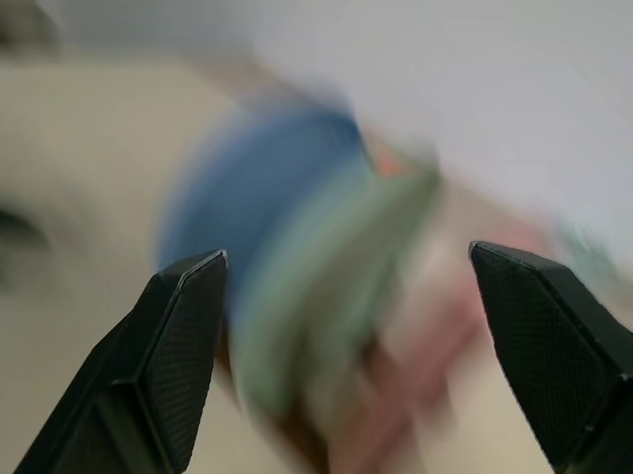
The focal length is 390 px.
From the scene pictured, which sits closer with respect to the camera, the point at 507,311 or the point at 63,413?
the point at 63,413

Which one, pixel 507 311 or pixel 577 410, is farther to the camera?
pixel 507 311

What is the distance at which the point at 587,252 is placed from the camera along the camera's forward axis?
0.521 metres

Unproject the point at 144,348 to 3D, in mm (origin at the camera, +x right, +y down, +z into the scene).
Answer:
(-26, 17, 61)

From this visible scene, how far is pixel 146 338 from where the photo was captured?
0.204 ft

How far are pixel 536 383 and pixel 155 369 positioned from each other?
0.070m

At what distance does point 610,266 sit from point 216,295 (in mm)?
591

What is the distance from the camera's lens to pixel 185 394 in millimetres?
72

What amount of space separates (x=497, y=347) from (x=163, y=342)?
2.92 inches

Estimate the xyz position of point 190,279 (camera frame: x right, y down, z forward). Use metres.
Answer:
(-0.024, 0.009, 0.077)

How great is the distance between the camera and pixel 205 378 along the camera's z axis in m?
0.086

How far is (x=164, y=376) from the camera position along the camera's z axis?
6.4cm

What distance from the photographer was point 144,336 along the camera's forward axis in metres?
0.063

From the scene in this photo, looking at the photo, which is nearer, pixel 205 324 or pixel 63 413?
pixel 63 413

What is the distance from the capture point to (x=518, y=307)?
81 millimetres

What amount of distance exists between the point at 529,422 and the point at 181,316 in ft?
0.235

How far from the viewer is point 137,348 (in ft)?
0.199

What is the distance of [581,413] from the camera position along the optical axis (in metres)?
0.063

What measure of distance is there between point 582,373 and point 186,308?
0.069 meters

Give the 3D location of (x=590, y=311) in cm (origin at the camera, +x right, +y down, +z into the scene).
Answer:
(4.7, 1.3, 6.5)
